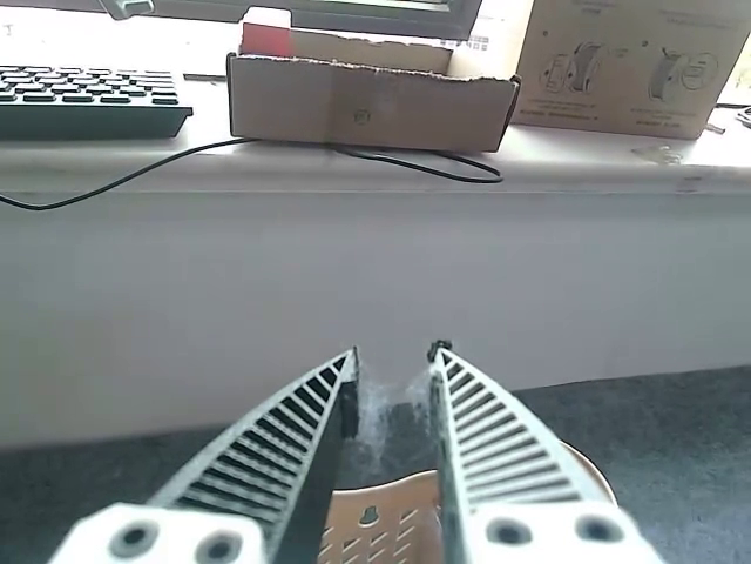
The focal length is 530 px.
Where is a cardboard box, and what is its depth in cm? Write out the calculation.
Location: (640, 67)
Edge pixels: (518, 69), (732, 69)
Span in the image = 732 − 518 = 214 px
Real span ≈ 17.9 cm
Depth = focal length × real span ÷ span in the image = 530 × 17.9 ÷ 214 = 44.3 cm
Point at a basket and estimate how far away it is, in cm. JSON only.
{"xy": [387, 523], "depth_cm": 29.0}
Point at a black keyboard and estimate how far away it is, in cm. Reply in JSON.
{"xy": [61, 105], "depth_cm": 30.9}
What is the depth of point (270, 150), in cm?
34.5
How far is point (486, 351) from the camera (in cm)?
52.8
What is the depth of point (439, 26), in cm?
61.2
